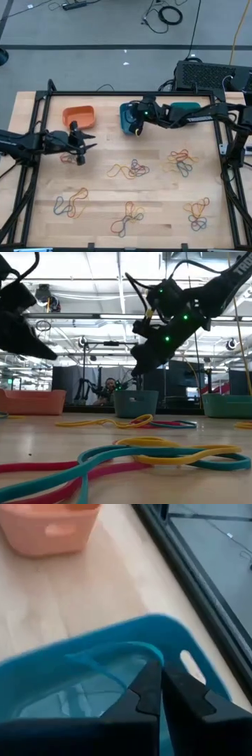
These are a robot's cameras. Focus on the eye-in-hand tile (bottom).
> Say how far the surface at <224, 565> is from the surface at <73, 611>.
Approx. 202.1 centimeters
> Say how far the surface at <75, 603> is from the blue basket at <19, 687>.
Approx. 10.8 centimeters
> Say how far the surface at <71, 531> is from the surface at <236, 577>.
Approx. 199.4 centimeters
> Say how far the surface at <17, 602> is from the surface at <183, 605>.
Approx. 18.7 centimeters
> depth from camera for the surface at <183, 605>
Approx. 28.5 centimeters
